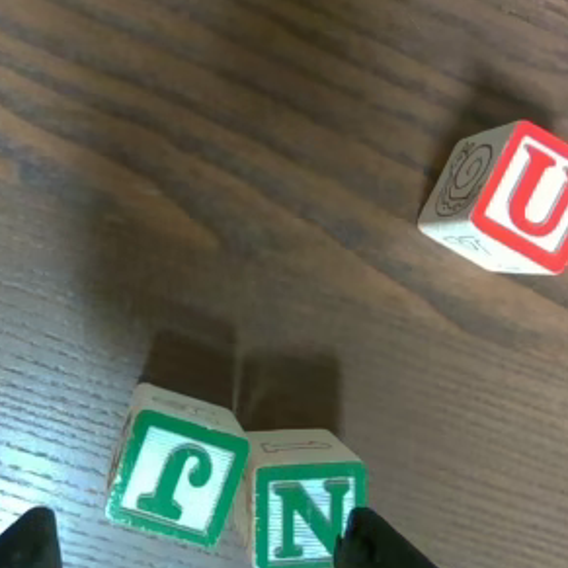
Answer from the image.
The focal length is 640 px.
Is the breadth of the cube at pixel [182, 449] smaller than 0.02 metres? no
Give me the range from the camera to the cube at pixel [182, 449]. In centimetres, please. It's roughly 16 centimetres from the lens.
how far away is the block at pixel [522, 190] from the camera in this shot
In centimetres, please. Around 16 centimetres.
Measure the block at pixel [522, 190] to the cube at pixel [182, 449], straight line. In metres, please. Somewhere around 0.11 metres.
